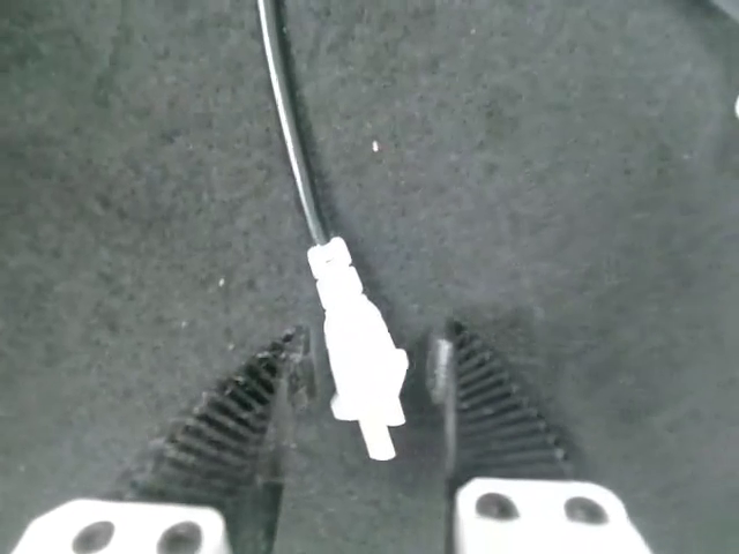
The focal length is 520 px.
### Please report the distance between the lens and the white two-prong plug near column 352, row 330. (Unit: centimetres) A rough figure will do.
12 centimetres.

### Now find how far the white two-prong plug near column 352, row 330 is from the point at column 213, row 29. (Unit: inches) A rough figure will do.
3 inches.

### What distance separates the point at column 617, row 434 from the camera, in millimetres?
149 millimetres.

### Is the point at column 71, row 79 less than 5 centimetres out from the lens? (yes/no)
No.

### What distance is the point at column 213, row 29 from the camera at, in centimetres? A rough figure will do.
11 centimetres.

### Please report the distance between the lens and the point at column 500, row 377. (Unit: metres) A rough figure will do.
0.11 metres.

